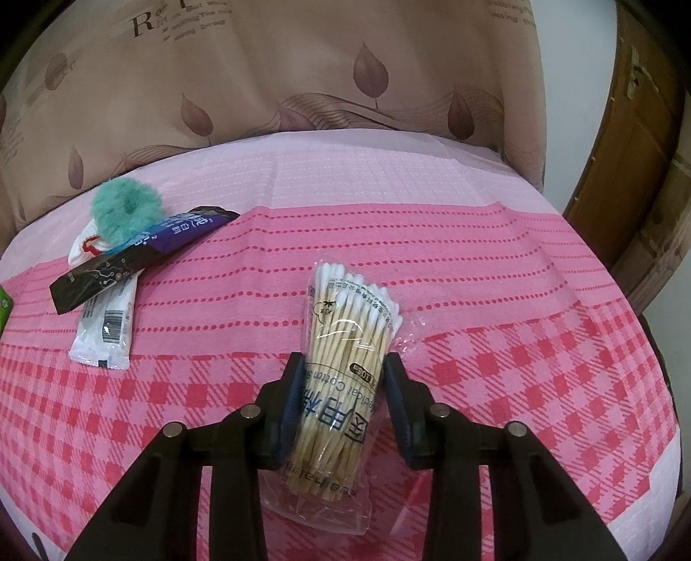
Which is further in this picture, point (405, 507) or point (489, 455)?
point (405, 507)

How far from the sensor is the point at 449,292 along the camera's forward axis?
15.4 cm

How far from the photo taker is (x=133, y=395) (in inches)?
4.09

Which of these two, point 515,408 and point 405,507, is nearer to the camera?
point 405,507

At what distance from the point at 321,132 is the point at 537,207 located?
0.299 meters

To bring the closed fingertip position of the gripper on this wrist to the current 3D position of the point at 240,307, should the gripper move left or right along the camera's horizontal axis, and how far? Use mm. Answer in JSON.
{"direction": "left", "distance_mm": 61}

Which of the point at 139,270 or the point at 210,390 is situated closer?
the point at 210,390

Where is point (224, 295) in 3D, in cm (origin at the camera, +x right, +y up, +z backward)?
(-7.2, -0.2, -15.0)

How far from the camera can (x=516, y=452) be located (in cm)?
5.4

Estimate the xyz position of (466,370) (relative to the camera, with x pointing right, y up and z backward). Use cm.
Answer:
(6.2, -4.0, -12.2)

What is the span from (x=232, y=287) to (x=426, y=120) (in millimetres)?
379

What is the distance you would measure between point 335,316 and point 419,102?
0.377 metres

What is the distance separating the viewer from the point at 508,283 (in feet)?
0.525

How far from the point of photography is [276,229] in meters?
0.191

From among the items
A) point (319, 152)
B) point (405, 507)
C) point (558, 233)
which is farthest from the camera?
point (319, 152)

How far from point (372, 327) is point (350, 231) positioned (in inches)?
3.75

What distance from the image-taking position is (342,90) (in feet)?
0.974

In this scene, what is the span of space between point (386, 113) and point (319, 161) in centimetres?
16.3

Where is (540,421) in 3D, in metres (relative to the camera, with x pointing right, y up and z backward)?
(0.104, -0.069, -0.099)

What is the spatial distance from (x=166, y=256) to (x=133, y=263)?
2.9 centimetres

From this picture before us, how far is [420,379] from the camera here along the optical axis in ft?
0.392

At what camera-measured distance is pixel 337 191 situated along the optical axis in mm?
228

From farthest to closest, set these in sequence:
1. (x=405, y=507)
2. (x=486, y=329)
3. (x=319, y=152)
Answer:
(x=319, y=152) > (x=486, y=329) > (x=405, y=507)

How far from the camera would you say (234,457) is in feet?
0.186

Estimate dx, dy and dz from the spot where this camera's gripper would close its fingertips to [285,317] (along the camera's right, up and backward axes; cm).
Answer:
(-3.3, 2.3, -1.2)

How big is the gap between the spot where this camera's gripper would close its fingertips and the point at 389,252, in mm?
84

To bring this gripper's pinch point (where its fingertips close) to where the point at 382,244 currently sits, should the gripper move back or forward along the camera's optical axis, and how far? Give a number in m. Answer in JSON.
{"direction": "forward", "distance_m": 0.052}
